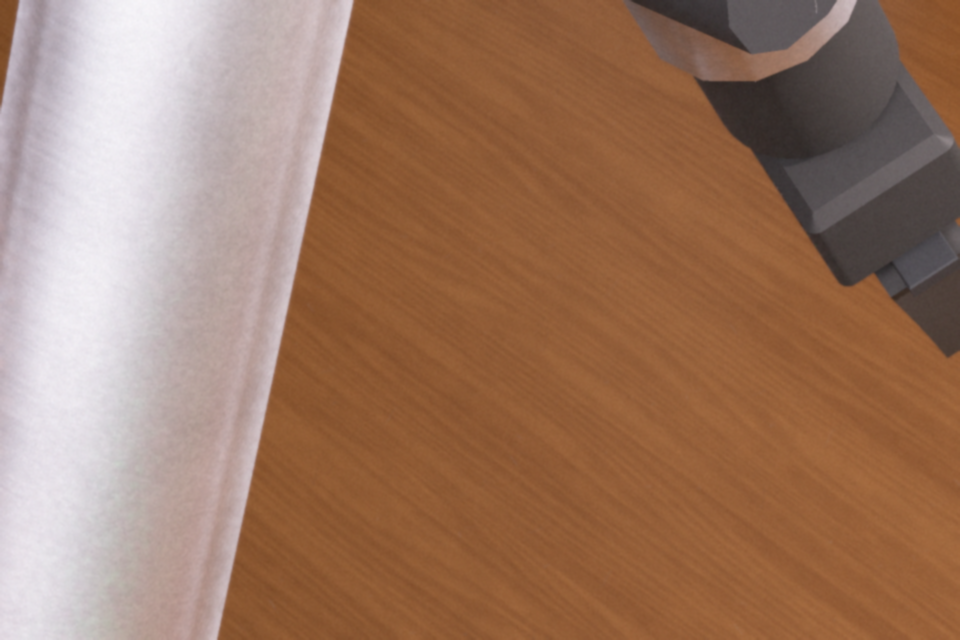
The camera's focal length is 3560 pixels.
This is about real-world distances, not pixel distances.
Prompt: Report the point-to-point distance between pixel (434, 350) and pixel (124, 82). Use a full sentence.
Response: The 3D distance between pixel (434, 350) and pixel (124, 82) comes to 183.2 cm.

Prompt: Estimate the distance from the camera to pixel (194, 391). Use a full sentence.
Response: The depth of pixel (194, 391) is 67.1 cm.

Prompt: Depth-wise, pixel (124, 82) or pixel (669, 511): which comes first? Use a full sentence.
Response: Between pixel (124, 82) and pixel (669, 511), the one more in the foreground is pixel (124, 82).

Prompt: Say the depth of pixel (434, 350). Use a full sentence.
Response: Looking through the camera, pixel (434, 350) is about 247.2 cm away.

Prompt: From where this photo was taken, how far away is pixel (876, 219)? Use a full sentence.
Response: The z-distance from the camera to pixel (876, 219) is 93.1 cm.

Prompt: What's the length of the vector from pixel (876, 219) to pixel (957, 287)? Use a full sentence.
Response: From pixel (876, 219) to pixel (957, 287) it is 6.0 cm.

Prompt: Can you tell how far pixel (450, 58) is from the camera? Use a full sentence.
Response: Seen from the camera, pixel (450, 58) lies at a depth of 273.7 cm.

